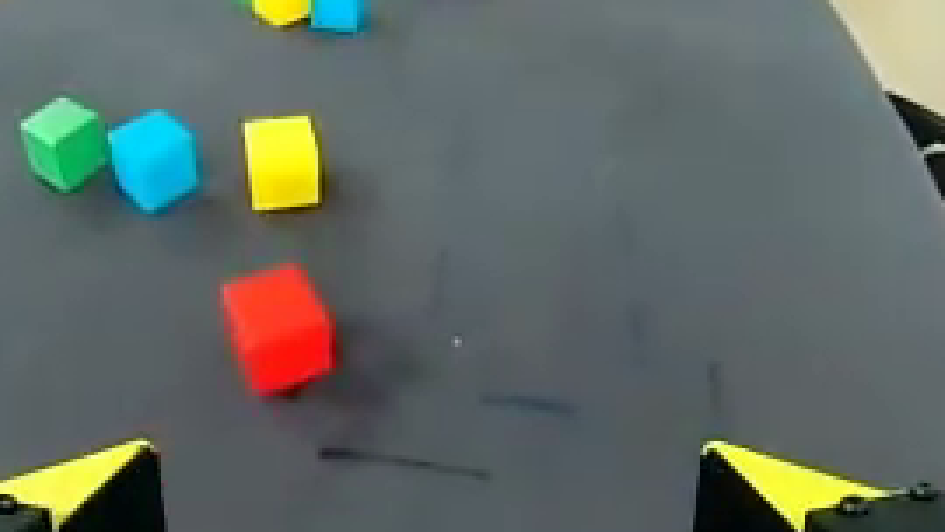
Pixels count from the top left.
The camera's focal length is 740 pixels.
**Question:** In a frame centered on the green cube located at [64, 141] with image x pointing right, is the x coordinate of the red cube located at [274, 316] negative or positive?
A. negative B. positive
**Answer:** B.

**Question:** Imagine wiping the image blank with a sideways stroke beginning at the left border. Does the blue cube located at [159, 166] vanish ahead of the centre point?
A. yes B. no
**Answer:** A.

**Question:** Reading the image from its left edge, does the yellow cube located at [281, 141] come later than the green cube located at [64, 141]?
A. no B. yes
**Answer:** B.

